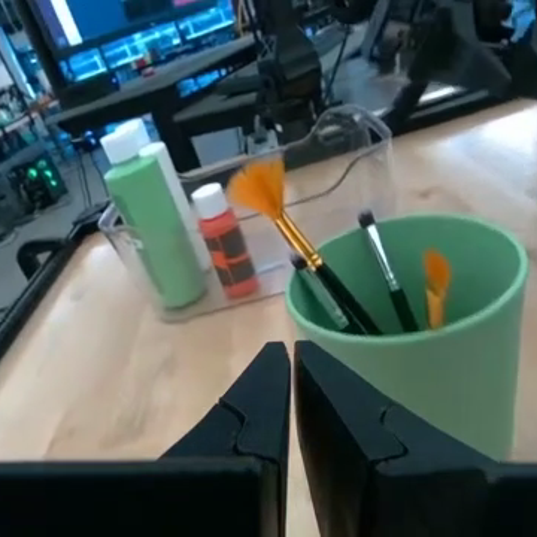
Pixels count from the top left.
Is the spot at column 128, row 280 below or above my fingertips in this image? Above
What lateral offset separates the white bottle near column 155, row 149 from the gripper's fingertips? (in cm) 9.0 cm to the left
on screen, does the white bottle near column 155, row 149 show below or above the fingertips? Above
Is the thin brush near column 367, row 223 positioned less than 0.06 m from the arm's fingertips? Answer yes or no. No
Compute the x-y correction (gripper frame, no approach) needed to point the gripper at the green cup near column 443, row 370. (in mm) 54 mm to the right, 25 mm down
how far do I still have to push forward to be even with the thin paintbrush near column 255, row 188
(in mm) 103 mm
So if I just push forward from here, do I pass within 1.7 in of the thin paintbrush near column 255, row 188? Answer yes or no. Yes
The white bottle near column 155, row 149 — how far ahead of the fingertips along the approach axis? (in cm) 36.0 cm
